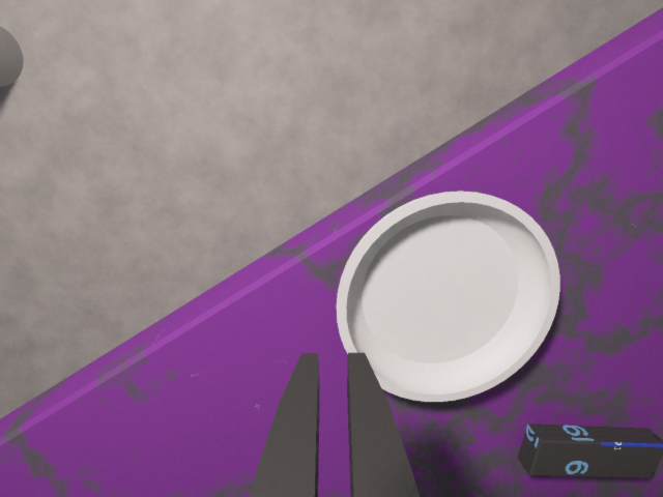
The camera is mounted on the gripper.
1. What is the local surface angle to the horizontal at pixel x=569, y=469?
approximately 0 degrees
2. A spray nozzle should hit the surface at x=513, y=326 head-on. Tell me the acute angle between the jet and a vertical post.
approximately 37 degrees
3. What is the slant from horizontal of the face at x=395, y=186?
approximately 90 degrees
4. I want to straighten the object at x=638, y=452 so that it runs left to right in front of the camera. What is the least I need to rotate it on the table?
approximately 7 degrees
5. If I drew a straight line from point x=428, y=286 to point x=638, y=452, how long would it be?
approximately 5 inches
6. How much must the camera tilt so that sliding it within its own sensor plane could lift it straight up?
approximately 71 degrees
